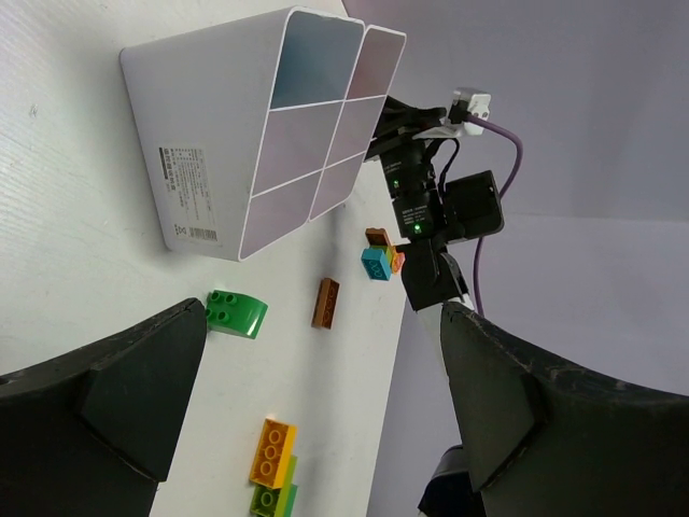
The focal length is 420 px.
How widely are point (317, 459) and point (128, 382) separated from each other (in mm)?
556

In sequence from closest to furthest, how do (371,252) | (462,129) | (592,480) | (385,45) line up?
1. (592,480)
2. (385,45)
3. (462,129)
4. (371,252)

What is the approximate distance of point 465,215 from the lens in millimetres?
469

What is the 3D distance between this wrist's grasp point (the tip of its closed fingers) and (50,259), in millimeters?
188

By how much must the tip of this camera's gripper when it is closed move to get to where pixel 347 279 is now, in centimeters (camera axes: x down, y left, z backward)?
(0.8, -2.1, -48.0)

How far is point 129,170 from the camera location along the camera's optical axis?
285 mm

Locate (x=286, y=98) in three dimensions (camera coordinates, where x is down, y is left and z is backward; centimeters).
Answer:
(-12.8, 3.9, -32.8)

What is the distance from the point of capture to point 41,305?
0.794 feet

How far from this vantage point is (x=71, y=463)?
75mm

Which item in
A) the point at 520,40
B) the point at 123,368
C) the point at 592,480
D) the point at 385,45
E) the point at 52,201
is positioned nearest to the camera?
the point at 592,480

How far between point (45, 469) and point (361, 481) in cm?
79.3

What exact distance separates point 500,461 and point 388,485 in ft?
2.860

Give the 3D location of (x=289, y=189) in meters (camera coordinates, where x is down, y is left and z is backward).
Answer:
(-0.060, 0.039, -0.346)

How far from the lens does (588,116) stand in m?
0.630

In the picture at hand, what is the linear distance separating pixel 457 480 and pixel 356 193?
0.395 meters

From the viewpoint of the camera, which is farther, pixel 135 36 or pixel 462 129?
pixel 462 129

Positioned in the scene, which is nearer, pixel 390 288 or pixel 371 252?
pixel 371 252

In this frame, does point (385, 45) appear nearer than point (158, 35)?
No

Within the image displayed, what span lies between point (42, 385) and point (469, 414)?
0.099 meters

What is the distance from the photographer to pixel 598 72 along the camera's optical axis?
0.552 meters

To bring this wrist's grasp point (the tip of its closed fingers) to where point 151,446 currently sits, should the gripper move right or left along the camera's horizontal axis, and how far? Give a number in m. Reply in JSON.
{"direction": "left", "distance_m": 0.042}

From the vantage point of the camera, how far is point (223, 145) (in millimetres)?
254

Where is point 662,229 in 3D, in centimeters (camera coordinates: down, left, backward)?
(-6.5, -65.1, -83.4)

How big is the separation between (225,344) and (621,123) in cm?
64.6

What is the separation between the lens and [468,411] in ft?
0.380

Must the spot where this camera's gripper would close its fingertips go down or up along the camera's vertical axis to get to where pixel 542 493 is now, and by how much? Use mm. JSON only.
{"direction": "down", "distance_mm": 25}

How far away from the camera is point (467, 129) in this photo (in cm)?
43.7
